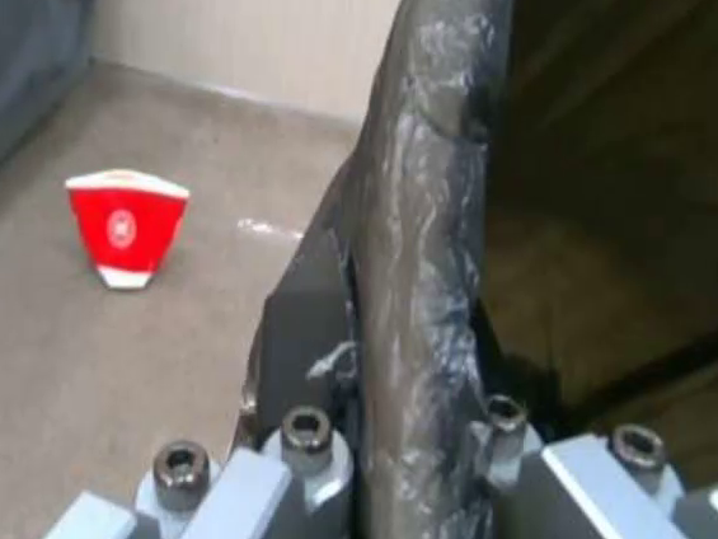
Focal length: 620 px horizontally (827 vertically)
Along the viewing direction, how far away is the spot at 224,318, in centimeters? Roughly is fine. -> approximately 81 cm
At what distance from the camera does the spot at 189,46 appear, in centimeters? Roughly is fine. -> approximately 129 cm
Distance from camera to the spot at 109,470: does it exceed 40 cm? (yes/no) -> yes
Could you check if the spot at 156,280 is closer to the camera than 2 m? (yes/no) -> yes
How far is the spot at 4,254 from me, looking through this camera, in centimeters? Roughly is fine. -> approximately 77 cm
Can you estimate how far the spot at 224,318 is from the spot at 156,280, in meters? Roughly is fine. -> approximately 0.11 m
